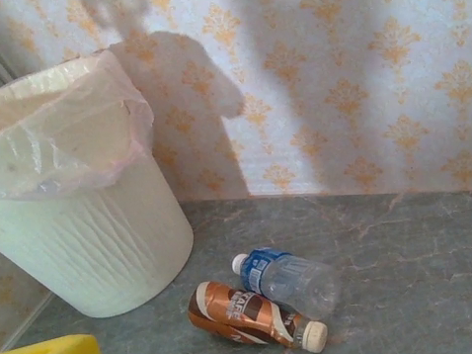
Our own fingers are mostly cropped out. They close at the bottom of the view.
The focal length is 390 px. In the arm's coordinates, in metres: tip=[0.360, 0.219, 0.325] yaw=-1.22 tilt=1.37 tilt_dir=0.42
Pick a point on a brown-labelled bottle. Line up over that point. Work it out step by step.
Brown-labelled bottle: at (250, 314)
Spot straight below the gripper: below the image
Gap right in the image ~ -0.130 m
Gap up in the image ~ 0.213 m
Image right, in the arm's axes = (cos(yaw), sin(yaw)) = (cos(-1.22), sin(-1.22)) = (0.344, -0.939)
Image up, in the arm's axes = (-sin(yaw), cos(yaw)) = (0.939, 0.344)
Move = gap right * image right + gap up * image up = -0.130 * (0.344, -0.939) + 0.213 * (0.939, 0.344) = (0.155, 0.195) m
New position = tip + move = (0.360, 0.219) + (0.155, 0.195) = (0.515, 0.414) m
Distance to move = sqrt(0.155**2 + 0.195**2) = 0.249 m
Lined up before moving (within 0.02 m)? 0.249 >= 0.02, so no
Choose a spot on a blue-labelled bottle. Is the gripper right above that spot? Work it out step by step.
Blue-labelled bottle: at (289, 278)
Spot straight below the gripper: below the image
Gap right in the image ~ -0.079 m
Gap up in the image ~ 0.241 m
Image right, in the arm's axes = (cos(yaw), sin(yaw)) = (cos(-1.22), sin(-1.22)) = (0.344, -0.939)
Image up, in the arm's axes = (-sin(yaw), cos(yaw)) = (0.939, 0.344)
Move = gap right * image right + gap up * image up = -0.079 * (0.344, -0.939) + 0.241 * (0.939, 0.344) = (0.199, 0.157) m
New position = tip + move = (0.360, 0.219) + (0.199, 0.157) = (0.559, 0.376) m
Distance to move = sqrt(0.199**2 + 0.157**2) = 0.253 m
Lined up (within 0.02 m)? 0.253 >= 0.02, so no
